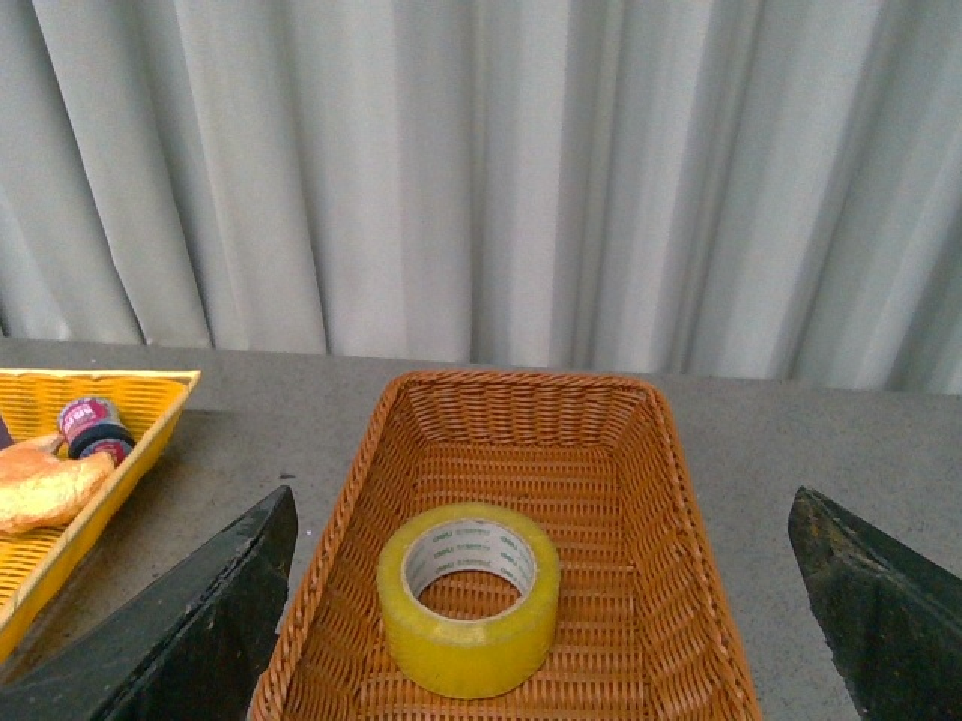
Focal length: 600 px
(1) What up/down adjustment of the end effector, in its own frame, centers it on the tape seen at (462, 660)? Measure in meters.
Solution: down: 0.23 m
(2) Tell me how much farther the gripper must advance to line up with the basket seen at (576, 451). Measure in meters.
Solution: approximately 0.35 m
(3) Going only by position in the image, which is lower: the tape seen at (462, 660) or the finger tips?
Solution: the tape seen at (462, 660)
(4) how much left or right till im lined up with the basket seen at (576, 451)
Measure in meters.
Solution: right: 0.08 m
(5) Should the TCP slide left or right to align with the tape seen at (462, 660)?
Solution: left
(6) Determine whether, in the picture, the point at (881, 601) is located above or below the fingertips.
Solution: below
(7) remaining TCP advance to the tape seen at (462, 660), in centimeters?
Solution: approximately 13 cm
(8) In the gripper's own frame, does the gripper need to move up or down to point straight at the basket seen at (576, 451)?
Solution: down
